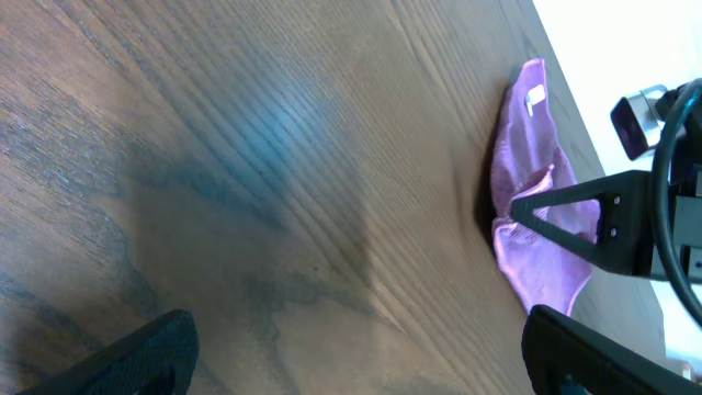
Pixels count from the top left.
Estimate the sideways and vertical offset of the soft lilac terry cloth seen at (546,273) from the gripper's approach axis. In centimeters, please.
Right 20.9 cm, down 17.0 cm.
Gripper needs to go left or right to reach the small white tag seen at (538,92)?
Right.
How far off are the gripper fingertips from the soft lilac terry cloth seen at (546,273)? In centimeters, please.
36.0 cm.
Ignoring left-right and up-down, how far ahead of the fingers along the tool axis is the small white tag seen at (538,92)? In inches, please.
14.0 in.
